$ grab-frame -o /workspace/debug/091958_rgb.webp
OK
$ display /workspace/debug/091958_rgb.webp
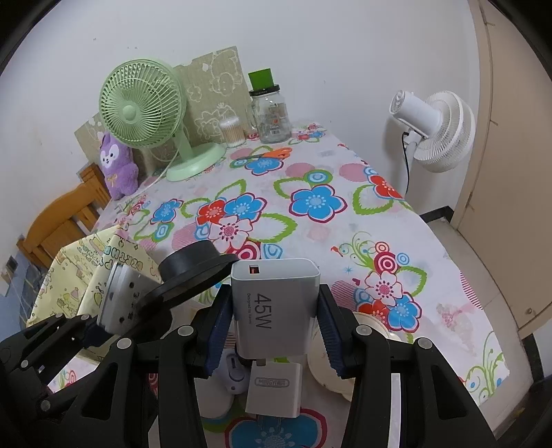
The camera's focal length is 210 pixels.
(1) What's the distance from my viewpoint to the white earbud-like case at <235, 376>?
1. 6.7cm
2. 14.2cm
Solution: 2. 14.2cm
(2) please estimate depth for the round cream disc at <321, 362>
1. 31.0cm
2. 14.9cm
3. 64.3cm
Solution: 2. 14.9cm
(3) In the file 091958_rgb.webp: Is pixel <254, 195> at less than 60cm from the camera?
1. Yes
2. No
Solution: 1. Yes
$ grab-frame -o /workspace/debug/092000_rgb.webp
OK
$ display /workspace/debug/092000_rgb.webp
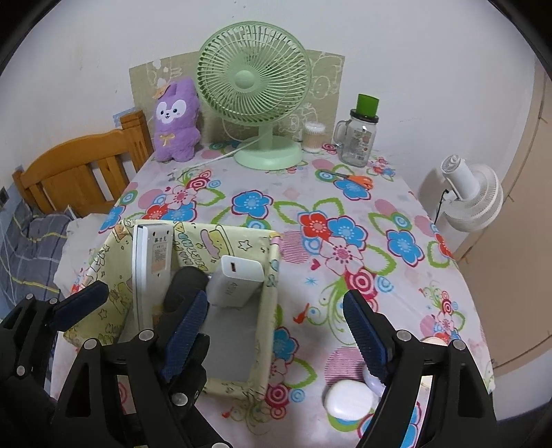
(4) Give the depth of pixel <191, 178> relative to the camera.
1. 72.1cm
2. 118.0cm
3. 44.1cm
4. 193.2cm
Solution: 3. 44.1cm
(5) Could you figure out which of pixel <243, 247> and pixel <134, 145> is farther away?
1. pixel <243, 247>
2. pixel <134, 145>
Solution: 2. pixel <134, 145>
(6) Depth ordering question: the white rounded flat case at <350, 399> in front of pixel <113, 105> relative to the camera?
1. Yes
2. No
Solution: 1. Yes
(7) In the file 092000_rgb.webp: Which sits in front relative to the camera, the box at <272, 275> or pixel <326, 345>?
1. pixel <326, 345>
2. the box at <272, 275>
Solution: 2. the box at <272, 275>
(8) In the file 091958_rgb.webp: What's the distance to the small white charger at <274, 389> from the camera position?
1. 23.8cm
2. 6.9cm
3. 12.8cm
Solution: 3. 12.8cm
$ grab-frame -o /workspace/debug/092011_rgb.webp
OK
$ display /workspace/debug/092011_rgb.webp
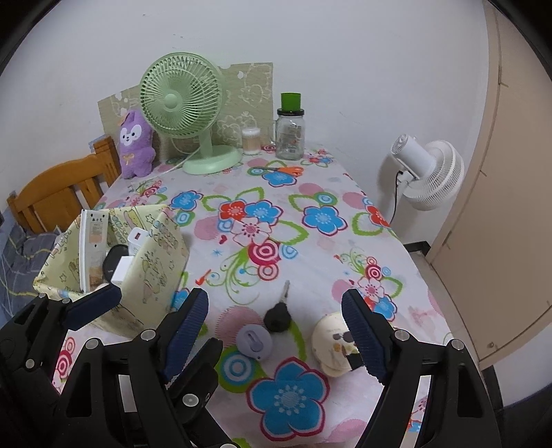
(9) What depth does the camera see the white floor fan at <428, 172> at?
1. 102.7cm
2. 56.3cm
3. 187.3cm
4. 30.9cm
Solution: 2. 56.3cm
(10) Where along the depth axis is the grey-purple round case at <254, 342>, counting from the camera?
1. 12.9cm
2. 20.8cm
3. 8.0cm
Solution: 2. 20.8cm
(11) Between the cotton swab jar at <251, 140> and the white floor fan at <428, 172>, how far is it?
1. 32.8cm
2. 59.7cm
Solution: 2. 59.7cm
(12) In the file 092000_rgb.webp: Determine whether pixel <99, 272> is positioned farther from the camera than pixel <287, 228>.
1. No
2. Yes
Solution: 1. No
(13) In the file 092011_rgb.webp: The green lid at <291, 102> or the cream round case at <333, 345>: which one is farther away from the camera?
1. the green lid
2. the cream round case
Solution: 1. the green lid
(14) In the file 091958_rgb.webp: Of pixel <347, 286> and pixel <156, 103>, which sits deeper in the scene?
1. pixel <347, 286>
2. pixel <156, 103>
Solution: 2. pixel <156, 103>
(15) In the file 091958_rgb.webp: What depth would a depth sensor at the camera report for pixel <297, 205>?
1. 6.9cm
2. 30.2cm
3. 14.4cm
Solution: 2. 30.2cm
